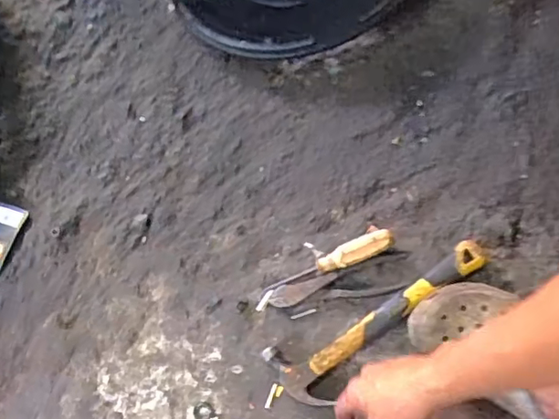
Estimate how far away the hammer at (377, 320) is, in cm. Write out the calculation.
Opposite edges: (278, 378), (487, 261)
Real size across the line of sight ~ 28.7 cm
Size in pixels = sqrt((487 - 278)**2 + (378 - 261)**2) = 240 px
Focal length ~ 590 px
Depth = focal length * real size / size in pixels = 590 * 28.7 / 240 = 70.6 cm
